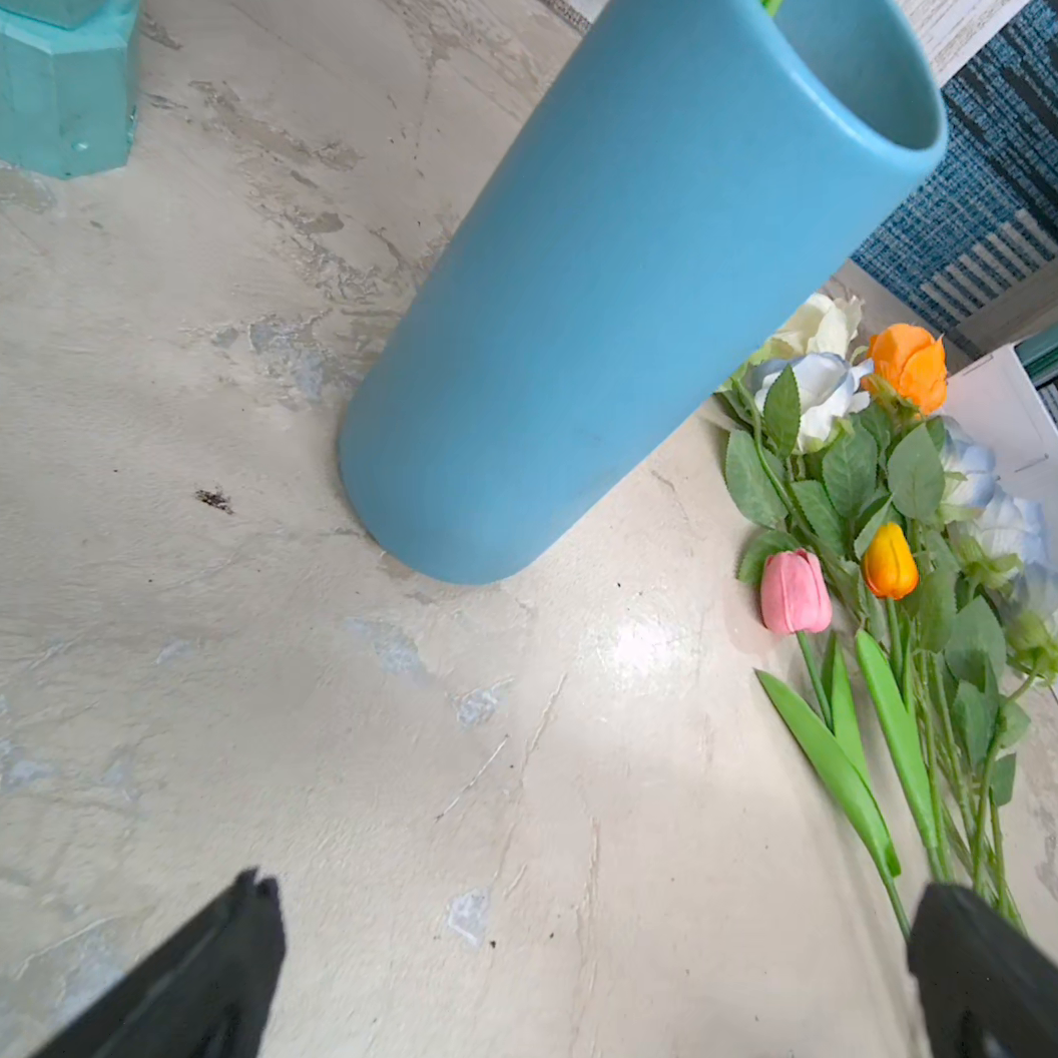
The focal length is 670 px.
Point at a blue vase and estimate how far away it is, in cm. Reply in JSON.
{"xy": [726, 137], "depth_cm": 12.4}
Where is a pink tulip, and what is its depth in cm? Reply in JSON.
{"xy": [792, 571], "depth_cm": 35.3}
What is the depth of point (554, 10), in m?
0.477
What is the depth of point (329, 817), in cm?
22.6
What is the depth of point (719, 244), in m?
0.139
